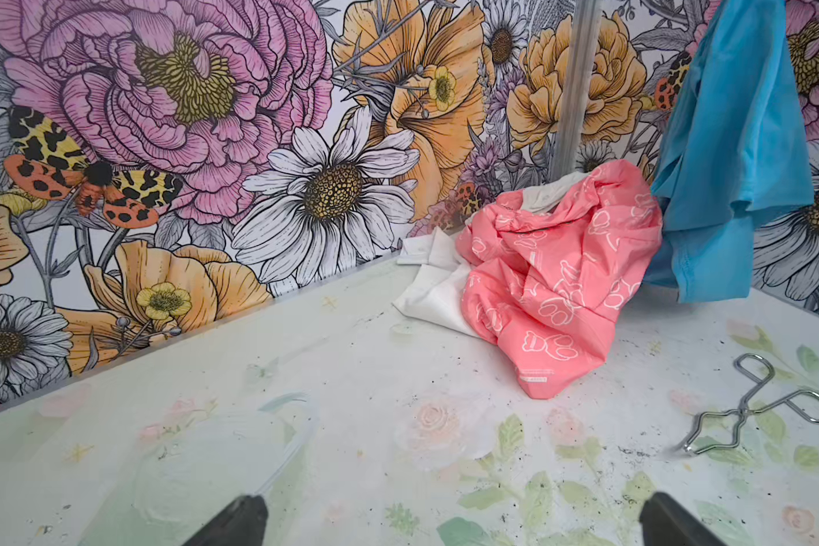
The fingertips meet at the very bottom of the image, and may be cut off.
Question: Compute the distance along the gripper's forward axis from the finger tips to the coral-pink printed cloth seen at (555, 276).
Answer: 361 millimetres

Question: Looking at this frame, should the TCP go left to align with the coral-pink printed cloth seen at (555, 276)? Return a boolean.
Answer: False

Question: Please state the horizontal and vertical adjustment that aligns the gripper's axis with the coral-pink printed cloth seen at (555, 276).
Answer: 124 millimetres to the right and 97 millimetres down

